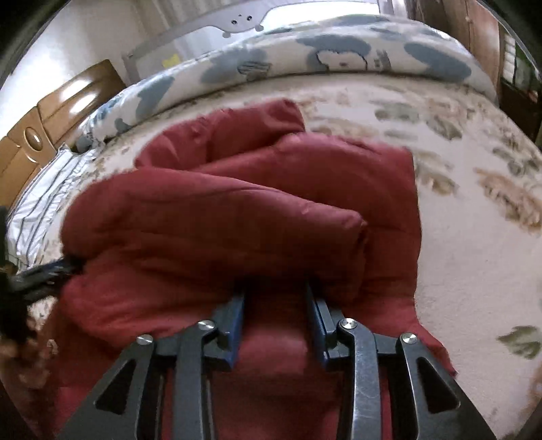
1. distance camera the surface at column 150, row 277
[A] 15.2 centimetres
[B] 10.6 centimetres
B
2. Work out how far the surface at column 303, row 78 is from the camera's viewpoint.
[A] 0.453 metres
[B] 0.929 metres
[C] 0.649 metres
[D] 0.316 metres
A
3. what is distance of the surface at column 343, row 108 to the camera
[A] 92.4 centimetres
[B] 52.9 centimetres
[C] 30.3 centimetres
C
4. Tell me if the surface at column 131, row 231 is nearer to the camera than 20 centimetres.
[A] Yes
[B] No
A
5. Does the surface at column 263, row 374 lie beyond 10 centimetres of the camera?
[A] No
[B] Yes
A
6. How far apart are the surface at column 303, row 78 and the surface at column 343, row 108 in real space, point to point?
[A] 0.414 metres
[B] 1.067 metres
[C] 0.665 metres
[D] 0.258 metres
D
